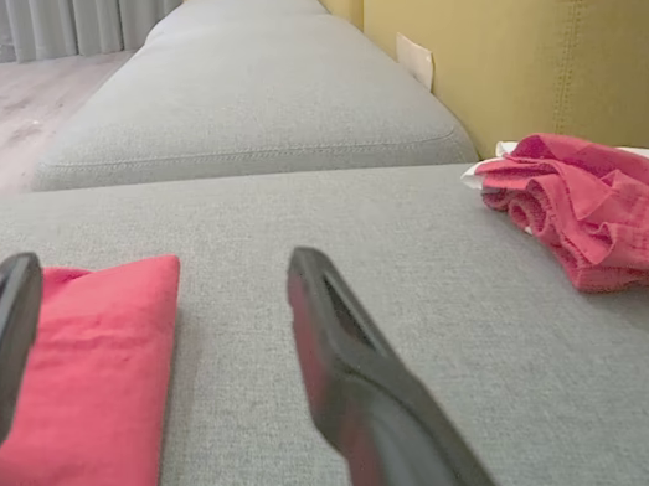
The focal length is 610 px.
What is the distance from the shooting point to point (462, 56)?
0.879 meters

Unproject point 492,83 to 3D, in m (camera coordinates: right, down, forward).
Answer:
(0.187, -0.186, 0.775)

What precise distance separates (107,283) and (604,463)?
21.1cm

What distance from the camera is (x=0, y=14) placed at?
3.472 metres

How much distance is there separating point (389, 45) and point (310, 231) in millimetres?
1036

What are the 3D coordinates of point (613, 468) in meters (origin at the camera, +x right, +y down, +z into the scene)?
(0.101, 0.081, 0.255)

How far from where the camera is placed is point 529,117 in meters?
0.715

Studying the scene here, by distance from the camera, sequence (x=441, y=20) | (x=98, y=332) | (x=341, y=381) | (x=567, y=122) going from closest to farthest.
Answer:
(x=341, y=381), (x=98, y=332), (x=567, y=122), (x=441, y=20)

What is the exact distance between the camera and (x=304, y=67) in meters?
0.981

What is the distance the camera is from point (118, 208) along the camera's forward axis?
1.453 ft

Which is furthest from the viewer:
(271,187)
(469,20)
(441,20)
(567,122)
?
(441,20)

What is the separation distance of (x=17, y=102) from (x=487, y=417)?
2735 millimetres

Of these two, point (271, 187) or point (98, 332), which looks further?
point (271, 187)

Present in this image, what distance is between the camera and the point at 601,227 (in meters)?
0.337

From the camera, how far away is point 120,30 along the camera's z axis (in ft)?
11.961

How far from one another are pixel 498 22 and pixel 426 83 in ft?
0.936

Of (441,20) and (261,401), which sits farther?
(441,20)

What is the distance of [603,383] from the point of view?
0.293m

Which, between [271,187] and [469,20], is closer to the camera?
[271,187]

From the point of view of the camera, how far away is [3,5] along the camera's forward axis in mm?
3450

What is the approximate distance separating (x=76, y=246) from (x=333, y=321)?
333 mm

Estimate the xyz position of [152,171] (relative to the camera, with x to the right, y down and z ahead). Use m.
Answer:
(-0.202, -0.086, 0.704)

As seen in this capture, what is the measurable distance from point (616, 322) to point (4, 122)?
2.405m
